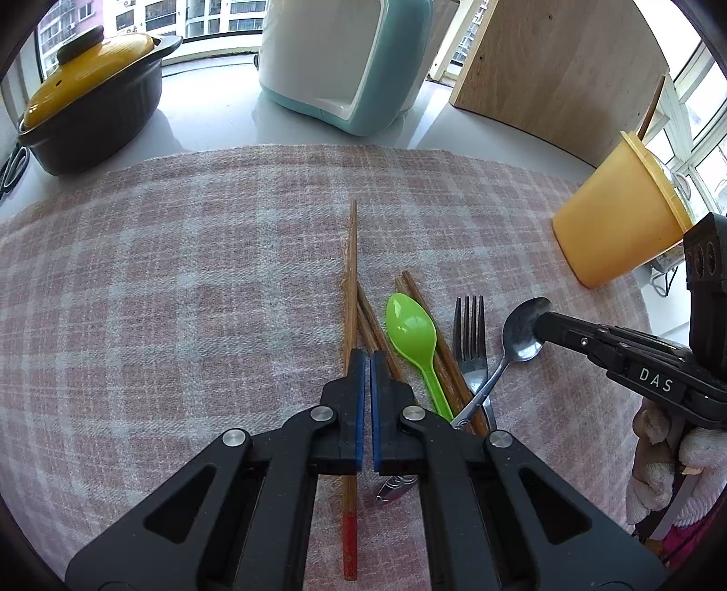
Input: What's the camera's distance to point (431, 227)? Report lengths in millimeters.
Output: 193mm
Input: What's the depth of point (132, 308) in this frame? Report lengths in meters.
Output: 0.11m
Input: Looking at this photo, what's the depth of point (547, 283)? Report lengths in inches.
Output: 8in
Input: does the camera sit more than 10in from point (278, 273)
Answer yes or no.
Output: no
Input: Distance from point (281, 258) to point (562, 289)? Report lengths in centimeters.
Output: 24cm
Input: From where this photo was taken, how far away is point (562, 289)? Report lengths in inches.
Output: 8in
